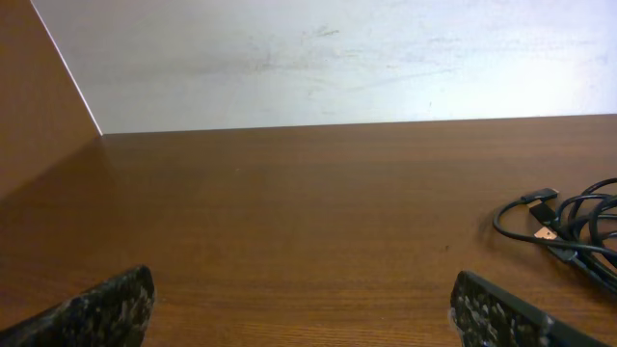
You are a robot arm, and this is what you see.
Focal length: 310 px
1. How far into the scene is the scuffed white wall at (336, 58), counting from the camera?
56.5 centimeters
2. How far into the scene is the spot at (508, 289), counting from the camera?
27.8 centimeters
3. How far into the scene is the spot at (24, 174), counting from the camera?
54.6 centimeters
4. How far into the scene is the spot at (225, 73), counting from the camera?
60.5 centimeters
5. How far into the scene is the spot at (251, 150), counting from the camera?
57.1 centimeters
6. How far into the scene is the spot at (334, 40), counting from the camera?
55.1 centimeters
